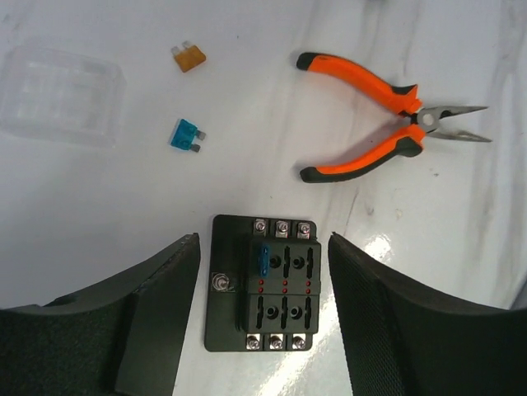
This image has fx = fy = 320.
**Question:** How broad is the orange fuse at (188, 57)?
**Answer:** 0.019 m.

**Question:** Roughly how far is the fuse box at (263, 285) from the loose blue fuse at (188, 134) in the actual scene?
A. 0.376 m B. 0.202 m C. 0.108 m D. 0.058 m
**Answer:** C

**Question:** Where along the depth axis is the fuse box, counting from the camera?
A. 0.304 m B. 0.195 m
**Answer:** B

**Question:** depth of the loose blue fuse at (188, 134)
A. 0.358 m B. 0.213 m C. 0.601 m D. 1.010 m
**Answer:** B

